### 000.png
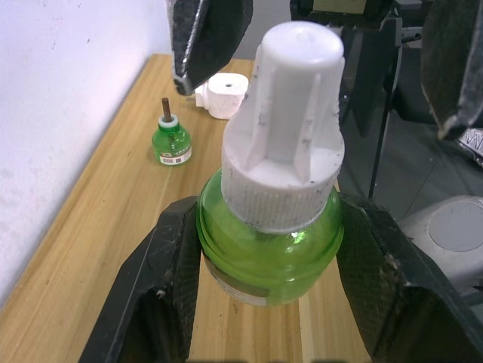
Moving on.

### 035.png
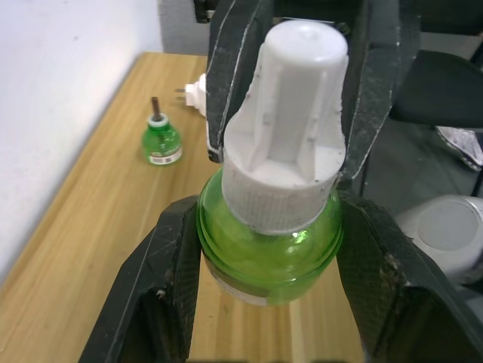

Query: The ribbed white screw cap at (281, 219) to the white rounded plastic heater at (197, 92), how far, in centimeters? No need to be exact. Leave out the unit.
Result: 37
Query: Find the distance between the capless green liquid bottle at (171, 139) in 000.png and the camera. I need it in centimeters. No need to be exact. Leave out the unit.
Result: 34
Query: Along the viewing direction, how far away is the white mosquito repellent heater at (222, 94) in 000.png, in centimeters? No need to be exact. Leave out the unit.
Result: 39
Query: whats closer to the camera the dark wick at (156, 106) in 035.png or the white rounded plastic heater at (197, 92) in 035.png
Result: dark wick
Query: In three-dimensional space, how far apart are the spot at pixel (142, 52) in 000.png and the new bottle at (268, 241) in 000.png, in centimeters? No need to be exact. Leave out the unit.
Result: 48
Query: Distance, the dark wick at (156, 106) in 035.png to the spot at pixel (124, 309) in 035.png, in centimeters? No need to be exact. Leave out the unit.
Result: 28
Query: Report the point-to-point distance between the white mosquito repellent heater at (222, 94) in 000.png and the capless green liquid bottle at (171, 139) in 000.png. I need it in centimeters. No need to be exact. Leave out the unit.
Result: 10
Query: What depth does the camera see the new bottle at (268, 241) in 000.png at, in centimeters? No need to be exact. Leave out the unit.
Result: 7
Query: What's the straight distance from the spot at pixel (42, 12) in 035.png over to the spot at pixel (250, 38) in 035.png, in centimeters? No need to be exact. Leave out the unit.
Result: 28
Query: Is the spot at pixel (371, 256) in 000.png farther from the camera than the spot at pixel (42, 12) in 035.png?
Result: no
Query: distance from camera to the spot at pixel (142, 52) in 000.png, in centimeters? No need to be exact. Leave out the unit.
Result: 47
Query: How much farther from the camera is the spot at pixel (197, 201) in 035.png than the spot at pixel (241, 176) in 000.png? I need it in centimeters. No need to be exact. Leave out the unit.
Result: 2
